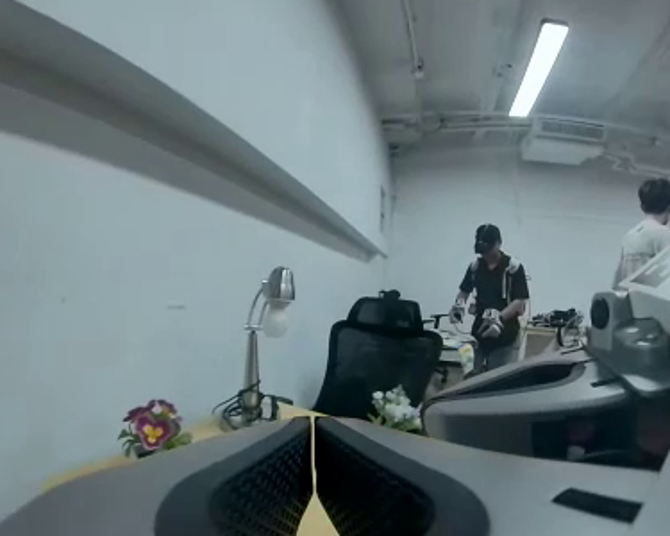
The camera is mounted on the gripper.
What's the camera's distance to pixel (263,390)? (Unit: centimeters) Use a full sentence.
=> Pixel (263,390) has a depth from the camera of 114.2 cm.
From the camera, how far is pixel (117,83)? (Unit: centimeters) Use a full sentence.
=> The camera sees pixel (117,83) at a depth of 40.9 cm.
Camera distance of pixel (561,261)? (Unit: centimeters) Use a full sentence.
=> From the viewpoint of this photo, pixel (561,261) is 316.4 cm away.
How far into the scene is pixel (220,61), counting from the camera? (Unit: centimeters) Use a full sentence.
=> Seen from the camera, pixel (220,61) lies at a depth of 60.3 cm.
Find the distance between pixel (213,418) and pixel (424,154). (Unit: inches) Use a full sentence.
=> Pixel (424,154) lies at a distance from pixel (213,418) of about 166.4 in.
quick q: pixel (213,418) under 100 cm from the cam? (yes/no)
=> yes
